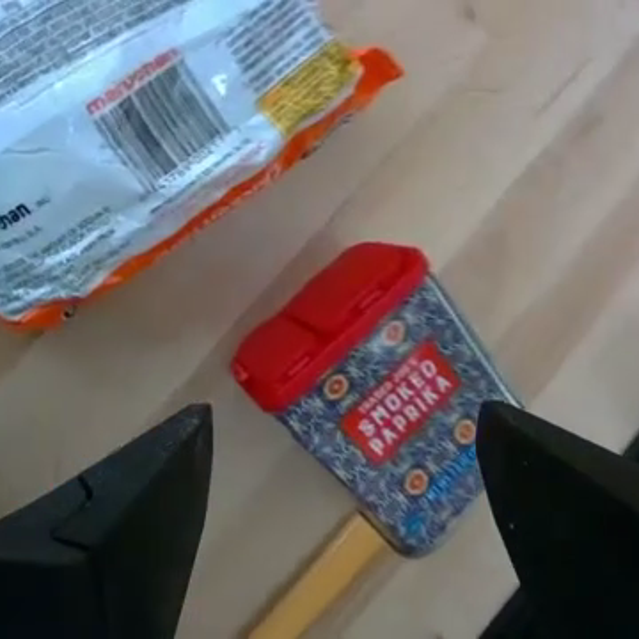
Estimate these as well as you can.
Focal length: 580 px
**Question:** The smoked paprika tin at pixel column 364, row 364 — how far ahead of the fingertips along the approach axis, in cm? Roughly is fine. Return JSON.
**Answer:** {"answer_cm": 6}

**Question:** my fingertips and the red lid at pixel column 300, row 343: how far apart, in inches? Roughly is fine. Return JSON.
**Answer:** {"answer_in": 2}

